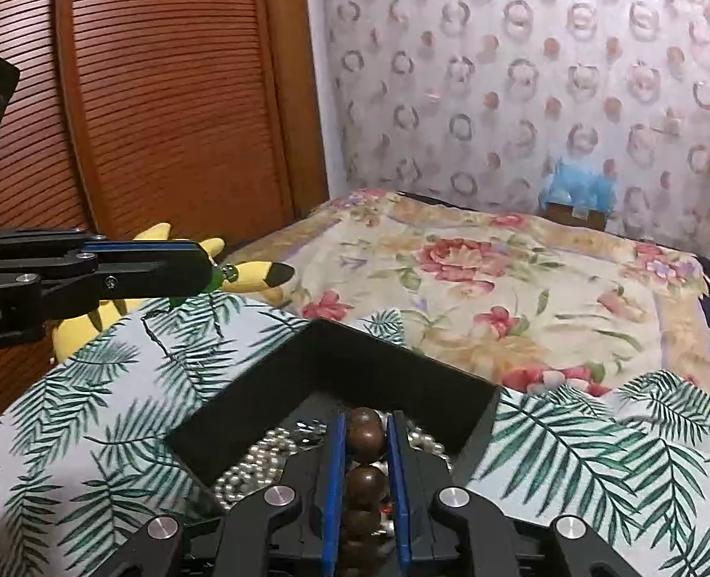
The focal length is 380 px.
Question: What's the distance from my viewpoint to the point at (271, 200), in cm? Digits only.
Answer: 133.8

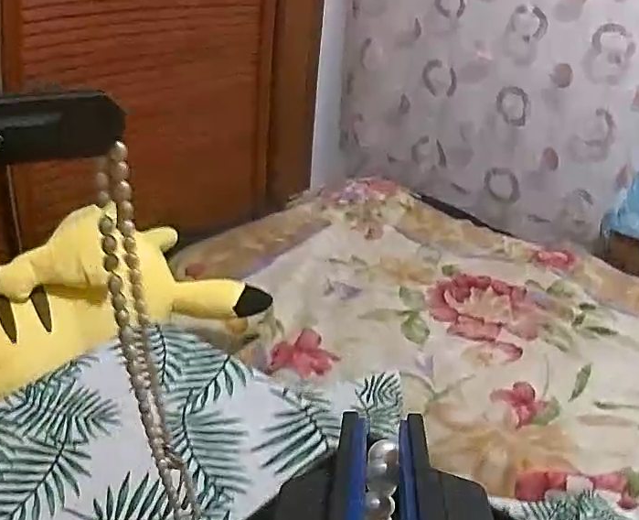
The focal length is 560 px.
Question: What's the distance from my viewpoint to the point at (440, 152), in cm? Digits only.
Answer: 224.9

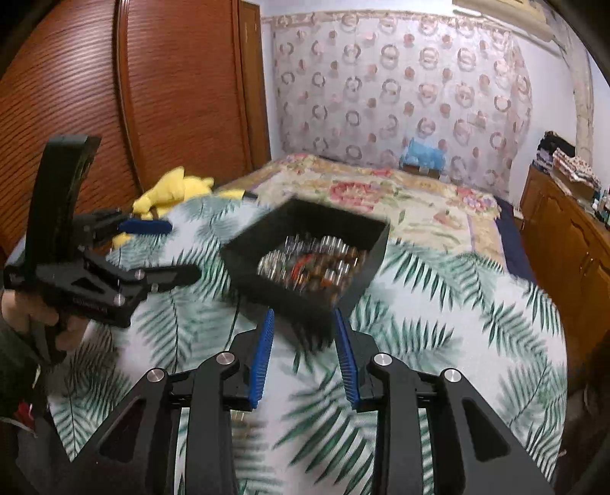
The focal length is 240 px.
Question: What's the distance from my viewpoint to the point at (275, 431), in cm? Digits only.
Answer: 13.9

